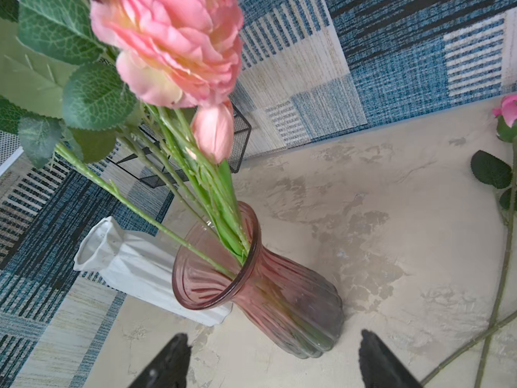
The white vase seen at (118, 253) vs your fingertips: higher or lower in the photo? Higher.
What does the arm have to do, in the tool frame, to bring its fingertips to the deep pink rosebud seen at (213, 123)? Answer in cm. Left: 3.8 cm, up: 5.4 cm, forward: 11.5 cm.
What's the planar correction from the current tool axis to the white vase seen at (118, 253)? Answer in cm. Left: 19.2 cm, down: 11.1 cm.
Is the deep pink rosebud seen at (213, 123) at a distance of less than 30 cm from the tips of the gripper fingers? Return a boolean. True
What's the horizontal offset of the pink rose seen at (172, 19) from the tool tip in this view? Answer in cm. Left: 4.2 cm.
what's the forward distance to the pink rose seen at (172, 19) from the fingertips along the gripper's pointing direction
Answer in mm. 70 mm.
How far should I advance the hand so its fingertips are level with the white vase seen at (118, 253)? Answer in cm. 20.4 cm.
